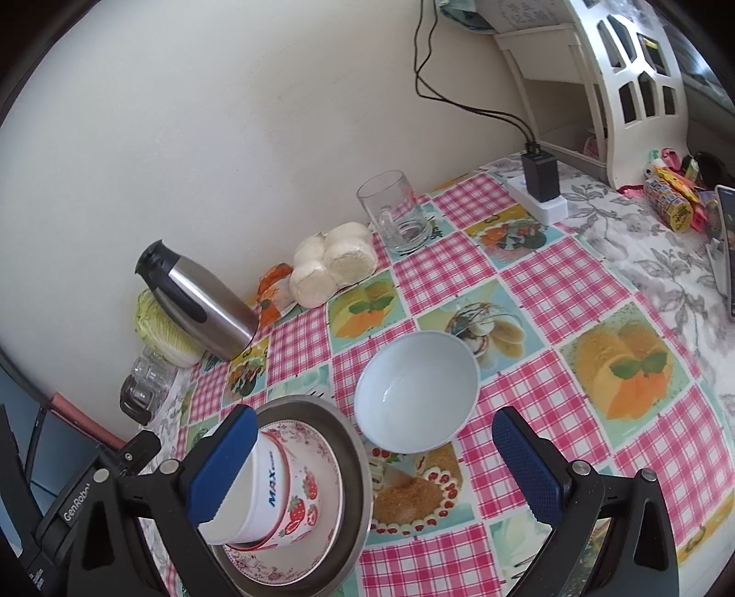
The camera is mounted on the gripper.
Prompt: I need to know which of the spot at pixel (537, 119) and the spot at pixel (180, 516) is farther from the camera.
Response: The spot at pixel (537, 119).

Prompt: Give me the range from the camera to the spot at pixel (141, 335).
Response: 17.7 in.

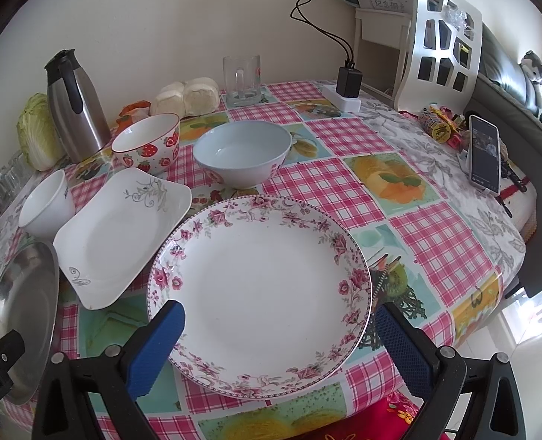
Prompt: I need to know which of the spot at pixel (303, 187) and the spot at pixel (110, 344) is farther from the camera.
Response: The spot at pixel (303, 187).

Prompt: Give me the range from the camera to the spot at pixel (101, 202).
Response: 9.7 in.

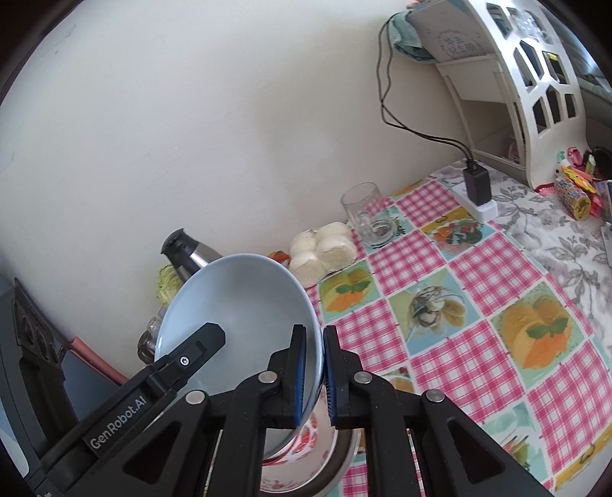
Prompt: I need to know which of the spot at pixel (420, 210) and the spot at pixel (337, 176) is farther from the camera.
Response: The spot at pixel (337, 176).

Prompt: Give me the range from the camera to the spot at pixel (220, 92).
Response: 16.4 in.

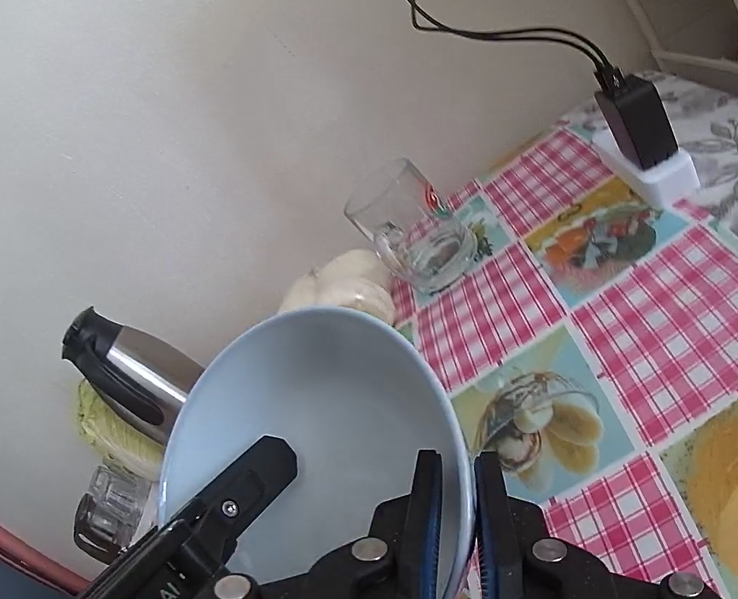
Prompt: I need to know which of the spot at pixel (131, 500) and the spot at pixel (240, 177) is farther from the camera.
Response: The spot at pixel (131, 500).

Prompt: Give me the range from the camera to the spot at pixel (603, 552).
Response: 6.7 in.

